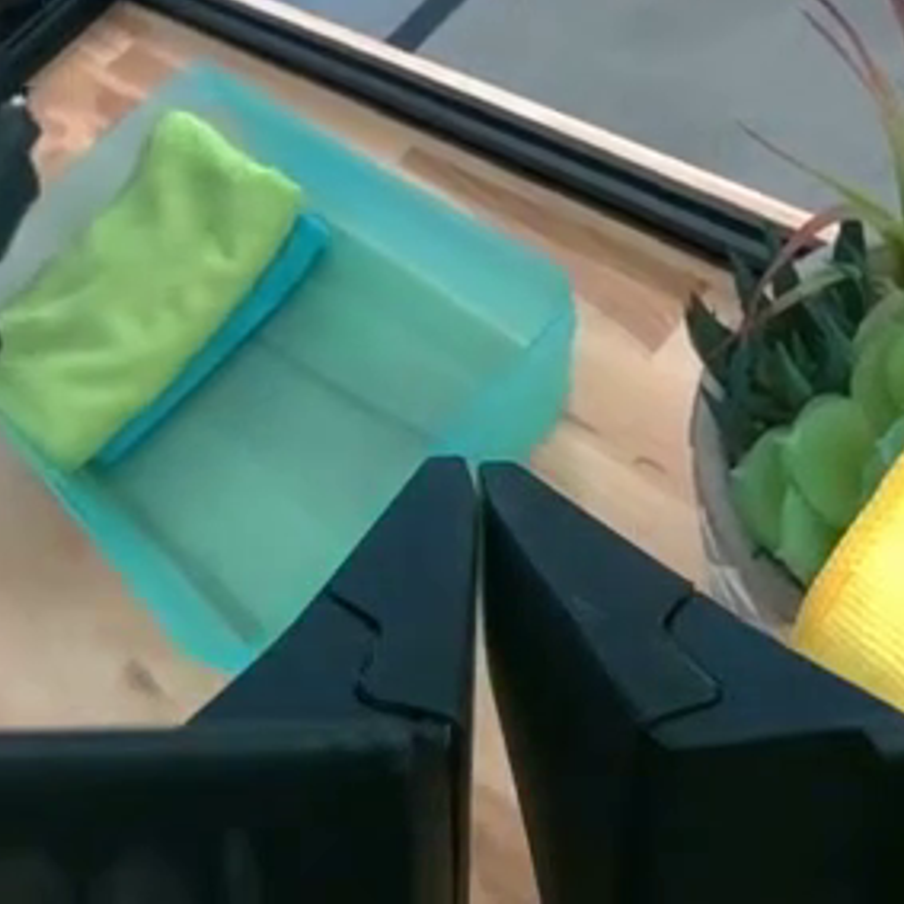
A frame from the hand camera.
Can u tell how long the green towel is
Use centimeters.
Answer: 15.6
